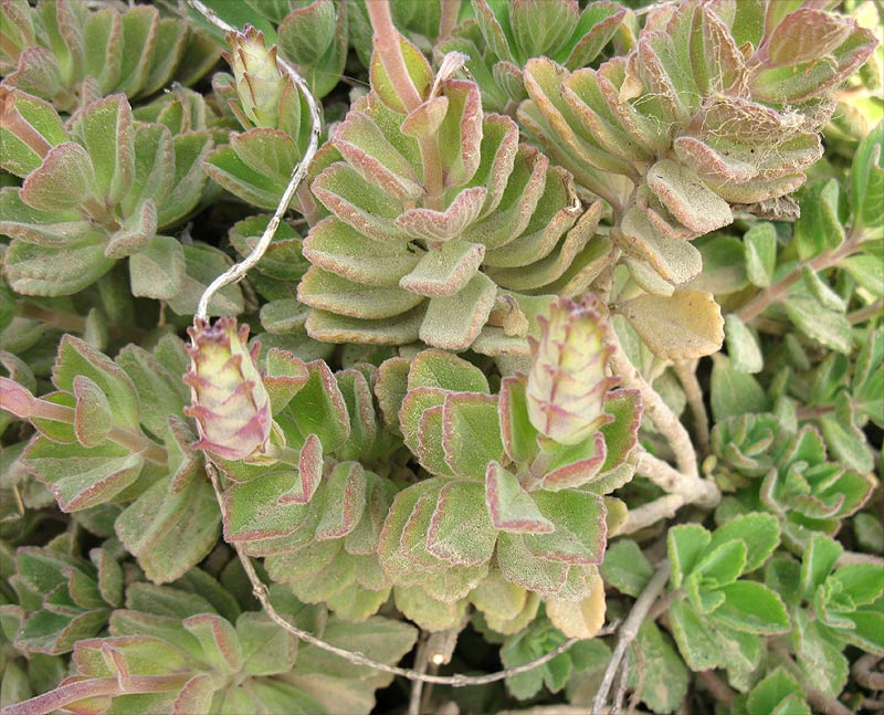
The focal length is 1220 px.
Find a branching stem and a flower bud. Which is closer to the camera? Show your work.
Branching stem: pixel (797, 275), depth ≈ 39.9 cm
Flower bud: pixel (569, 372), depth ≈ 25.6 cm
Comparison: 25.6 < 39.9
Answer: flower bud
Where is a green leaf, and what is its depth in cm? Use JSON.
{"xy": [82, 471], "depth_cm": 33.3}
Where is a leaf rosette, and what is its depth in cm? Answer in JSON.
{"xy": [511, 486], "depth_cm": 29.0}
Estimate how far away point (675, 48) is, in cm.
31.6
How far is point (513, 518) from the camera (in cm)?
27.6
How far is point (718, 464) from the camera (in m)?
0.413
